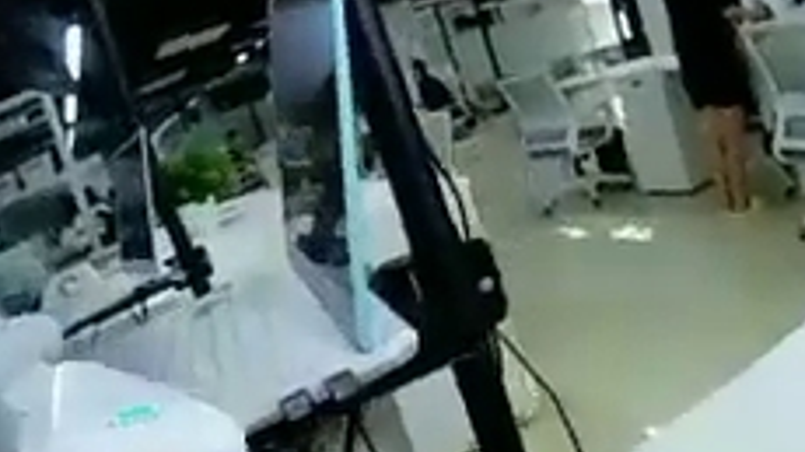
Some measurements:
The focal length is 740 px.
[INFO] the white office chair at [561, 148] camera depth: 452 cm.
